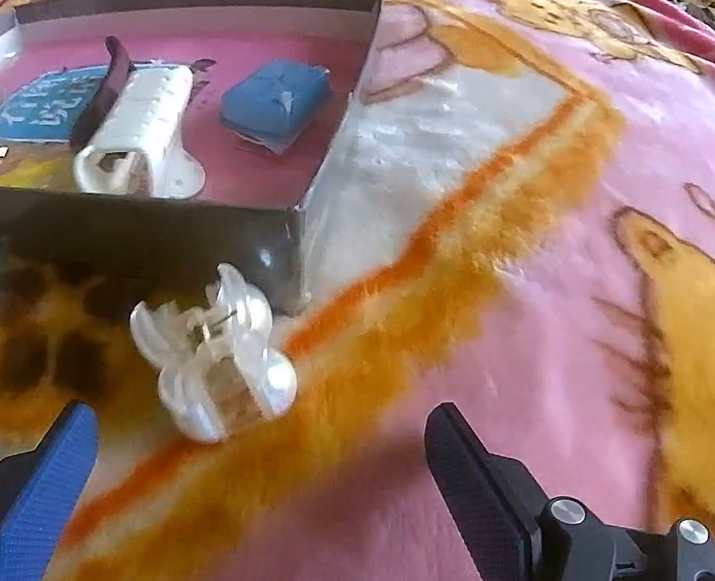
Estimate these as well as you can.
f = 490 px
Operator: Depth check: is the dark shallow tray at (x=137, y=228) in front of the pink cartoon blanket at (x=546, y=252) from the camera's point of view?
Options: Yes | No
Robot: Yes
Operator: Which sits closer to the camera, the point at (x=212, y=8) or the point at (x=676, y=236), in this frame?
Options: the point at (x=676, y=236) | the point at (x=212, y=8)
Robot: the point at (x=676, y=236)
Operator: i need the depth for the point at (x=66, y=207)
Options: 15.4in | 10.6in | 5.0in | 7.3in
Robot: 5.0in
Operator: Camera distance of the point at (x=440, y=510)?
Options: 20.0in | 9.5in | 4.5in
Robot: 4.5in
Operator: Out of the point at (x=257, y=61) and the point at (x=16, y=363), which is closer in?
Options: the point at (x=257, y=61) | the point at (x=16, y=363)
Robot: the point at (x=16, y=363)
